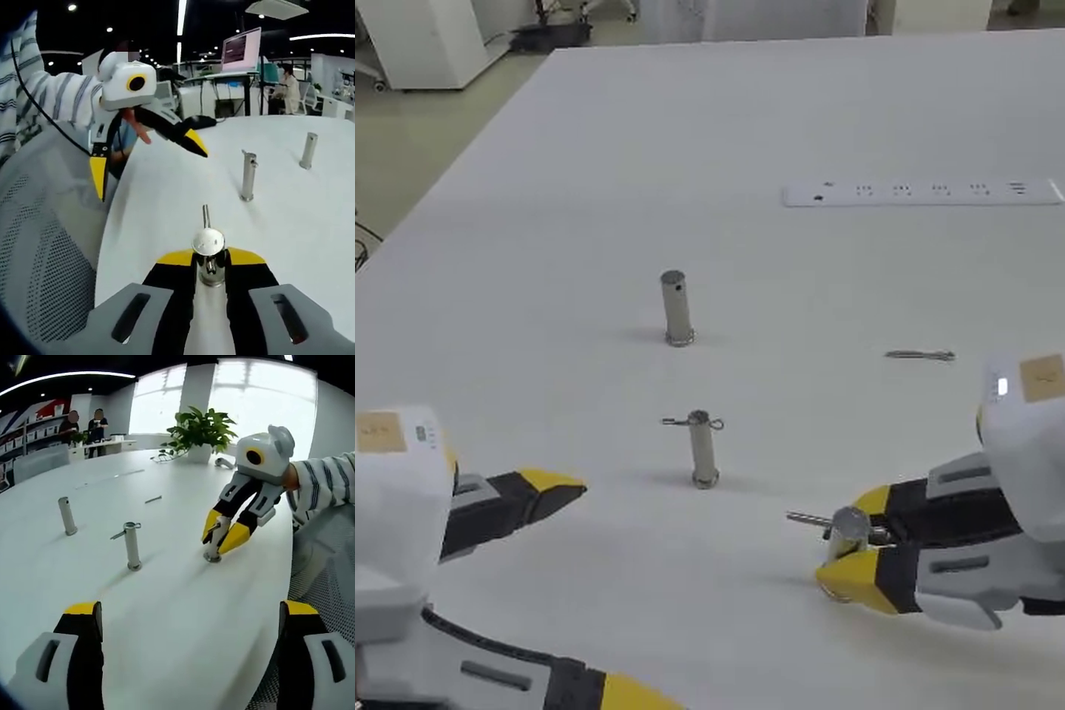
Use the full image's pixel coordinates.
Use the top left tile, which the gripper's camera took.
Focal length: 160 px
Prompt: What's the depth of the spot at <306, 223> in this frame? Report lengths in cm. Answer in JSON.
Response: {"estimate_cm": 13.0}

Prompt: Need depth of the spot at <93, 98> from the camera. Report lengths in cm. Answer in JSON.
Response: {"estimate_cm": 21.0}

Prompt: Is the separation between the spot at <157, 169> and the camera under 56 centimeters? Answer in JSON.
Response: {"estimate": true}

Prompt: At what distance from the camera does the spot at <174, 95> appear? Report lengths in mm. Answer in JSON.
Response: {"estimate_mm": 2440}

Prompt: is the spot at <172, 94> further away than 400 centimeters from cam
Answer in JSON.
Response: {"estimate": false}

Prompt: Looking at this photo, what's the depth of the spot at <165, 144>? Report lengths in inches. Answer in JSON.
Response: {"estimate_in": 15.2}

